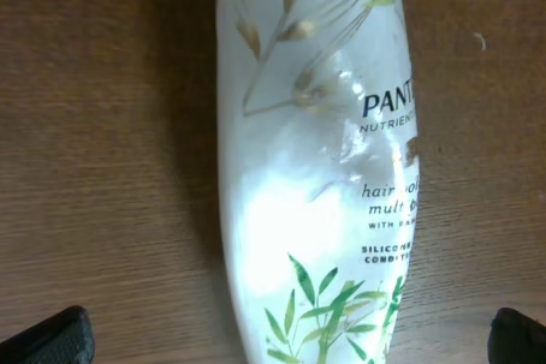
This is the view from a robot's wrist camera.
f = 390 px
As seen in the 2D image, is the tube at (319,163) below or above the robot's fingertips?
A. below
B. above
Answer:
B. above
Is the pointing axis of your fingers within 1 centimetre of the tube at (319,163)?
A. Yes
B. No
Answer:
B. No
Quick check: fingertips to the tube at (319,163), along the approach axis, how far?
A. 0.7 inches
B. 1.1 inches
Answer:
B. 1.1 inches
